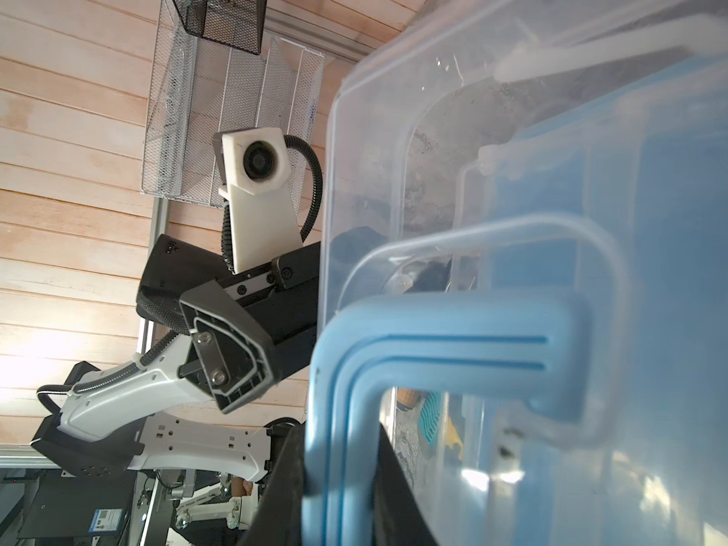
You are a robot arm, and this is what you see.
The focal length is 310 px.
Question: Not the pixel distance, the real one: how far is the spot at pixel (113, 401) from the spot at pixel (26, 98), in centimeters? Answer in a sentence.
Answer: A string stretched from the spot at pixel (113, 401) to the spot at pixel (26, 98) would measure 66.5 centimeters.

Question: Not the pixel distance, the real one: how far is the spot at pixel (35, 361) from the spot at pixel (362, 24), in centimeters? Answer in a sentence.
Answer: A string stretched from the spot at pixel (35, 361) to the spot at pixel (362, 24) would measure 101.2 centimeters.

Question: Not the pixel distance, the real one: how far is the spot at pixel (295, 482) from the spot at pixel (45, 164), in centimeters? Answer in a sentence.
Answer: A string stretched from the spot at pixel (295, 482) to the spot at pixel (45, 164) would measure 86.4 centimeters.

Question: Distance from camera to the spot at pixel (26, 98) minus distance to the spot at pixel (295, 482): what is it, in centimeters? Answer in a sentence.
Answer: The additional distance from the camera to the spot at pixel (26, 98), beyond the spot at pixel (295, 482), is 46.9 centimeters.

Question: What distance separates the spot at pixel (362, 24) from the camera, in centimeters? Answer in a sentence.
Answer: The depth at the spot at pixel (362, 24) is 63.1 centimeters.

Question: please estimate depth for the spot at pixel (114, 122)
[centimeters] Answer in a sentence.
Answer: The spot at pixel (114, 122) sits 59.4 centimeters from the camera.

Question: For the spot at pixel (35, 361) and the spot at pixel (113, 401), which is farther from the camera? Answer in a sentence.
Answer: Comparing the spot at pixel (113, 401) and the spot at pixel (35, 361), the more distant object is the spot at pixel (35, 361).

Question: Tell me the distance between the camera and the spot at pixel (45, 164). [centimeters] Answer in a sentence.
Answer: By my estimate, the spot at pixel (45, 164) is 56.3 centimeters from the camera.

